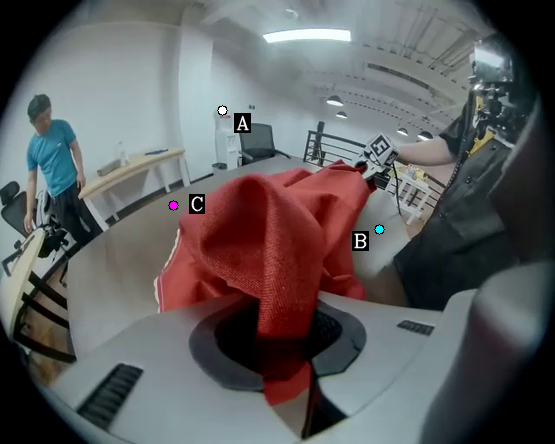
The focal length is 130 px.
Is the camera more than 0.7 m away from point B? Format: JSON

{"value": false}

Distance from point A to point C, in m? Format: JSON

{"value_m": 2.51}

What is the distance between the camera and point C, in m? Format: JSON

{"value_m": 0.35}

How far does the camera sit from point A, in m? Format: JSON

{"value_m": 1.82}

